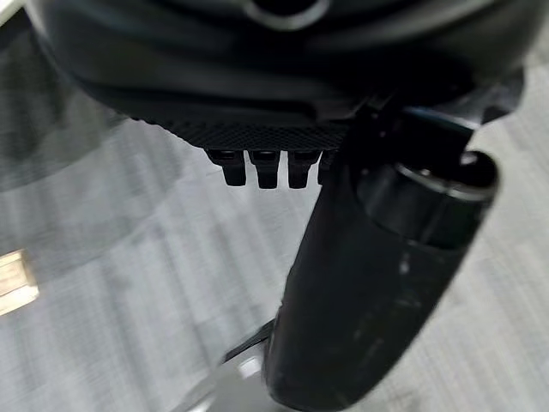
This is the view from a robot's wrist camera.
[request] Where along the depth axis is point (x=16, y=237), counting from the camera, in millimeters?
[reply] 576mm
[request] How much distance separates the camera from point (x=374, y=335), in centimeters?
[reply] 6.5cm
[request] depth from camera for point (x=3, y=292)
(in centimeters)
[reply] 54.2cm
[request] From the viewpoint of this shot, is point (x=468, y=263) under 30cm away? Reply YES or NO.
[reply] NO
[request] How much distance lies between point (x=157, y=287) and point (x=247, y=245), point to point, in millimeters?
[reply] 219mm
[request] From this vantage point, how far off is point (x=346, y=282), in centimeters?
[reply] 6.2cm
